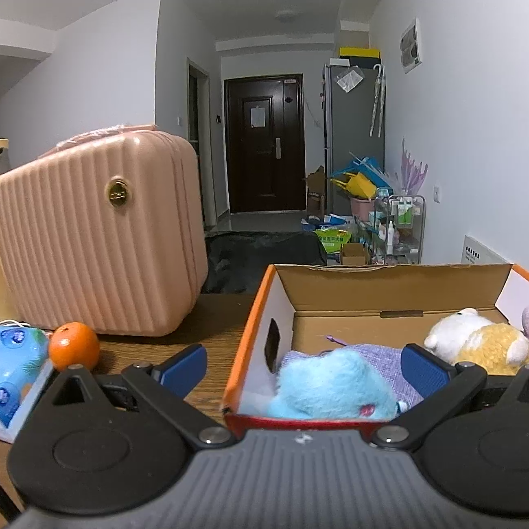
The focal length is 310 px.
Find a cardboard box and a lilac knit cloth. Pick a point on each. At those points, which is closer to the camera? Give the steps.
Cardboard box: at (355, 254), depth ≈ 203.2 cm
Lilac knit cloth: at (384, 359), depth ≈ 23.5 cm
Comparison: 23.5 < 203.2
Closer: lilac knit cloth
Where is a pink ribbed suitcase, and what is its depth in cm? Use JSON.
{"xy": [99, 234], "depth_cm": 26.3}
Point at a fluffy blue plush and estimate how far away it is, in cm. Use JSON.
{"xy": [334, 384], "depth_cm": 16.8}
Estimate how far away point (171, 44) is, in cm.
208.4
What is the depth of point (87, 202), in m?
0.25
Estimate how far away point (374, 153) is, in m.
2.68
